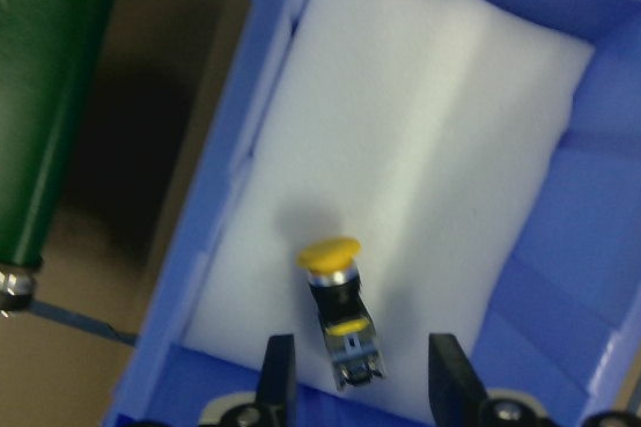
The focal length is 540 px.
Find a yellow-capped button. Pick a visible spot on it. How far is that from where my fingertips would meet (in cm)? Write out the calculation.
Where the fingertips would meet: pixel (361, 365), depth ≈ 16.0 cm
Yellow-capped button: pixel (328, 257), depth ≈ 30.5 cm
Forward = object depth − fingertip depth = 30.5 − 16.0 = 14.5 cm
Right of the fingertips ≈ -0.8 cm
Down from the fingertips ≈ -0.9 cm
Distance = √(forward² + right² + down²) = √(14.5² + (-0.8)² + (-0.9)²) = 14.5 cm
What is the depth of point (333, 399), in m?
0.34
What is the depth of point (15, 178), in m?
0.28
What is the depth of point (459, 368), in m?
0.13
